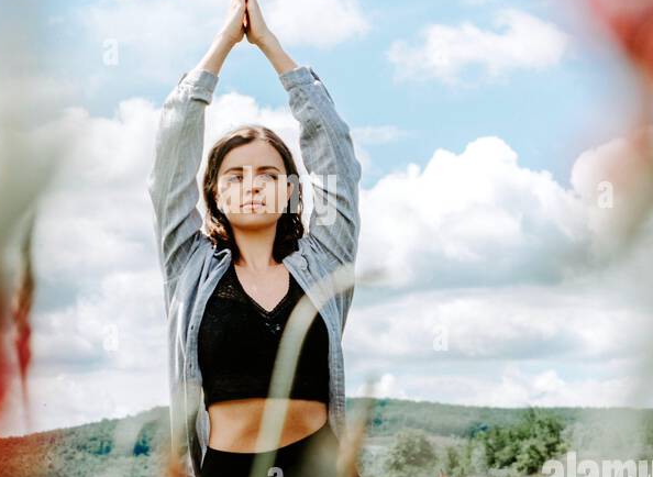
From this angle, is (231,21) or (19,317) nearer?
(19,317)

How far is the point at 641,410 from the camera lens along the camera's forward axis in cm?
84

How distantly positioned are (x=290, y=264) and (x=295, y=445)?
1.92 ft

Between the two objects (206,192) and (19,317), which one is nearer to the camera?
(19,317)

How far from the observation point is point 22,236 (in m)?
0.54

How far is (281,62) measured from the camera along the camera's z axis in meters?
3.72

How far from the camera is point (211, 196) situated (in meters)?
3.80

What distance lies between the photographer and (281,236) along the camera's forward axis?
376 cm

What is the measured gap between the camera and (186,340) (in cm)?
346

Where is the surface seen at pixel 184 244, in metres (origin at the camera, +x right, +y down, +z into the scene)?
(-0.45, 0.02, 3.60)

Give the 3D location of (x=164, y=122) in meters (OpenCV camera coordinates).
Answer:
(-0.51, -0.36, 3.57)

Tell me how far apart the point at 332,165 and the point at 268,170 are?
0.71 ft

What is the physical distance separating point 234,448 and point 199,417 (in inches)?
6.6

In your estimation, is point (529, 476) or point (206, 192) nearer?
point (206, 192)

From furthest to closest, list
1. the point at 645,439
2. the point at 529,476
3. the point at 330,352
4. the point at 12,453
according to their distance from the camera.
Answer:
the point at 529,476, the point at 330,352, the point at 645,439, the point at 12,453

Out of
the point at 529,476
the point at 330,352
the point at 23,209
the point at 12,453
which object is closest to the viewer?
the point at 23,209

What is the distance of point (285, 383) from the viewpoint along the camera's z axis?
3.65ft

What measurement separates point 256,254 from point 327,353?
388mm

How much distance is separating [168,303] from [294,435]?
0.58 meters

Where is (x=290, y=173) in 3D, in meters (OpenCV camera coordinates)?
(-0.12, -0.21, 3.74)

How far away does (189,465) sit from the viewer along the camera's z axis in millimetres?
3348

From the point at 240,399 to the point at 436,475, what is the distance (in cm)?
126

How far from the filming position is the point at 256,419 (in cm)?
335
